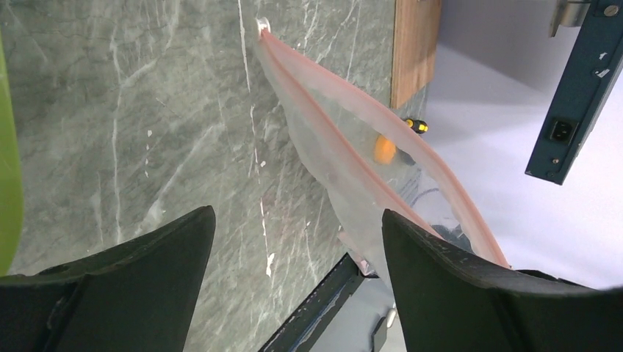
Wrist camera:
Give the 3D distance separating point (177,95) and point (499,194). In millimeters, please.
806
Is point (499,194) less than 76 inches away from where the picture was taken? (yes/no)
yes
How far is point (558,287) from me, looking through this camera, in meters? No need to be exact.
0.06
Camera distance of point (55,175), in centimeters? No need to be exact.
18
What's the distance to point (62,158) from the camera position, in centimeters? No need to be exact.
18
